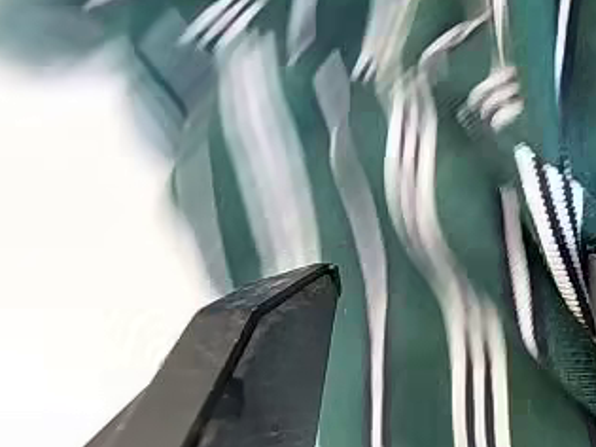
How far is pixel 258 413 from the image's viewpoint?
0.07 m

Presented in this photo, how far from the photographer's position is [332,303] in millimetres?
94

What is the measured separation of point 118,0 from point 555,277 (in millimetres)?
177

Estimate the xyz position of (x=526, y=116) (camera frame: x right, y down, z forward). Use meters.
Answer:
(0.039, -0.019, 0.095)

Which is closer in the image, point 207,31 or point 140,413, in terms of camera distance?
point 140,413

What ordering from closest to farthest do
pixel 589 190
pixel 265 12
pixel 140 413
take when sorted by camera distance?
pixel 140 413
pixel 589 190
pixel 265 12

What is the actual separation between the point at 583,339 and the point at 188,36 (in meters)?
0.15

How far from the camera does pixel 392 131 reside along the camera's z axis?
4.91 inches

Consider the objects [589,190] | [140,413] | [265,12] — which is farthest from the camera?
[265,12]

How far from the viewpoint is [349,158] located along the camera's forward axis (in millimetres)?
135

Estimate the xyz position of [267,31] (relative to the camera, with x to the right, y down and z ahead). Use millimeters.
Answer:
(-7, -52, 165)

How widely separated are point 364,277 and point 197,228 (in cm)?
5.8

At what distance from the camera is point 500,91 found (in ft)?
0.33

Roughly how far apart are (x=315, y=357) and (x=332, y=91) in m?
0.08

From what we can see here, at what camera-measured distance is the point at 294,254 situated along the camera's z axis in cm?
14.0

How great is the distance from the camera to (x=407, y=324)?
11.1cm

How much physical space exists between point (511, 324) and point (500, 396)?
0.01 metres

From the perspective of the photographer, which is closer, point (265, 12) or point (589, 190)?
point (589, 190)

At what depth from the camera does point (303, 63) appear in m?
0.15

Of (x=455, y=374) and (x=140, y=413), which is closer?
(x=140, y=413)

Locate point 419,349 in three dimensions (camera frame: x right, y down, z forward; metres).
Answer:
(0.023, 0.024, 0.108)

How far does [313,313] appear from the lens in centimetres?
8.7
